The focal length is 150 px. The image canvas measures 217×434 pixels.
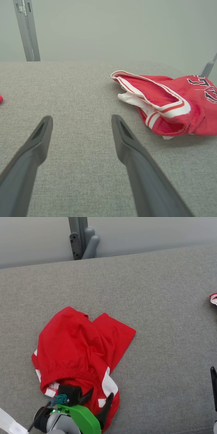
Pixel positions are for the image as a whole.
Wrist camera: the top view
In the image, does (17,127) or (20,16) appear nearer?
(17,127)

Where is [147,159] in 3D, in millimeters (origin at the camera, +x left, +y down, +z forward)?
(-18, 24, 75)

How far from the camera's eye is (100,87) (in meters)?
0.315

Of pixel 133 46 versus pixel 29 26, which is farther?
pixel 133 46

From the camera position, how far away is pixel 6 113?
0.215 meters

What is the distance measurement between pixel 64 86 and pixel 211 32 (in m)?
0.884

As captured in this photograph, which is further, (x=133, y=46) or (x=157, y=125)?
(x=133, y=46)

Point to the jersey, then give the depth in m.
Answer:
[185,105], 0.204 m

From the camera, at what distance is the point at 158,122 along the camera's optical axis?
0.207 metres

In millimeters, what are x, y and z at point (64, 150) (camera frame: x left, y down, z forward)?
(57, 56, 189)

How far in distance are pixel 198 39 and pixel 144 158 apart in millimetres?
968

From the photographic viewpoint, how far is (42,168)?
0.166 m

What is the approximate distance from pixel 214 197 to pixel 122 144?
0.557 ft

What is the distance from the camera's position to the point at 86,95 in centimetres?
28.4

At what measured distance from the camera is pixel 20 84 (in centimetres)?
28.2

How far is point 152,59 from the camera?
871 mm

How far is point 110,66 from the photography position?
0.422 metres

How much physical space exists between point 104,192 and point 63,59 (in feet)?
2.366
